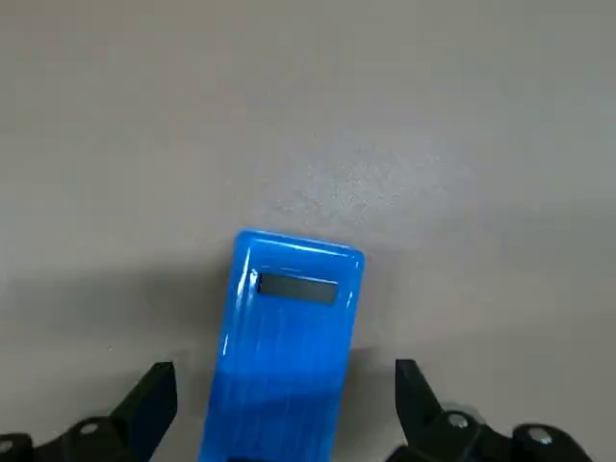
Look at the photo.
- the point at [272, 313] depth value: 13.8 centimeters
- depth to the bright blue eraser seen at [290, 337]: 13.9 centimeters
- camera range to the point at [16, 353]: 17.0 centimeters
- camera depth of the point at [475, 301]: 18.1 centimeters
